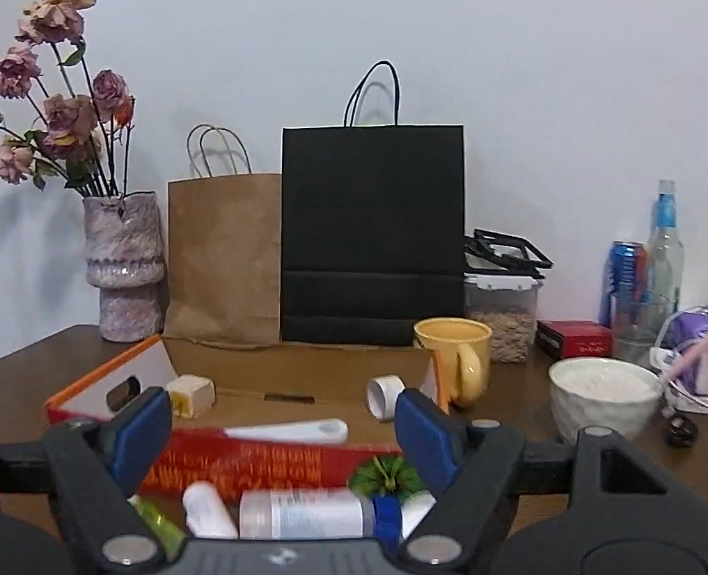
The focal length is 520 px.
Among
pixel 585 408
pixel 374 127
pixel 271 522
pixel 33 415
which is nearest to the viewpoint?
pixel 271 522

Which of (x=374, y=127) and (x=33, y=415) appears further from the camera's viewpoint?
(x=374, y=127)

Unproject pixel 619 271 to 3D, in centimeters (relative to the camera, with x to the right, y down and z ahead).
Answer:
(41.3, -2.2, 72.5)

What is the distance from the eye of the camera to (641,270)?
0.717 m

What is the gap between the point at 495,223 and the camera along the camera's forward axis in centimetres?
78.7

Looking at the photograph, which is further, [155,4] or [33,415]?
[155,4]

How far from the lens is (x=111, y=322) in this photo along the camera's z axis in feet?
2.571

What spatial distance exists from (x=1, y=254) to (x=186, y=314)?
49.8cm

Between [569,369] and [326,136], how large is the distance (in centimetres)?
43.3

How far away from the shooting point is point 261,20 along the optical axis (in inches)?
29.95

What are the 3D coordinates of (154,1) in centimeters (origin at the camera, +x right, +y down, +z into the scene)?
(-34.2, -51.4, 77.1)

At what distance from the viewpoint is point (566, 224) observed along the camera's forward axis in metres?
0.772

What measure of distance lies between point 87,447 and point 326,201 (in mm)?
642

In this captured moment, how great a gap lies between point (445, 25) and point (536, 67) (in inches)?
6.14

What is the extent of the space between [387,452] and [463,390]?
0.218 meters

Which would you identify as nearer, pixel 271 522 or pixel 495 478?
pixel 495 478

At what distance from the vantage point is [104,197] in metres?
0.725

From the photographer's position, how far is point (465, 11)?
721 mm

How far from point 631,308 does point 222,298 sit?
620 millimetres

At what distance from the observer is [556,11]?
0.701m

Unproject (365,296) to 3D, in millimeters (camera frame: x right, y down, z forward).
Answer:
(16, 13, 716)

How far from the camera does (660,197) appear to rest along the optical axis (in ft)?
2.323

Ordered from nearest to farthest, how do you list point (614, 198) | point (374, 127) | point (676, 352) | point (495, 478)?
1. point (495, 478)
2. point (676, 352)
3. point (374, 127)
4. point (614, 198)
